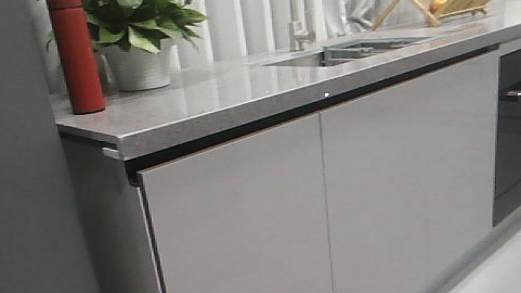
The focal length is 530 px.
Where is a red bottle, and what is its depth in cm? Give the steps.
Position in the image: (75, 50)
Edges: (59, 55), (92, 48)
Size in the image = sqrt((92 - 59)^2 + (55 - 48)^2) = 34 px
Physical size: about 6.6 cm
Distance = focal length * physical size / size in the image = 530 * 6.6 / 34 = 102.9 cm
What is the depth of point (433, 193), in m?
1.743
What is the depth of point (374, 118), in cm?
142.8
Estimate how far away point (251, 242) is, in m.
1.142
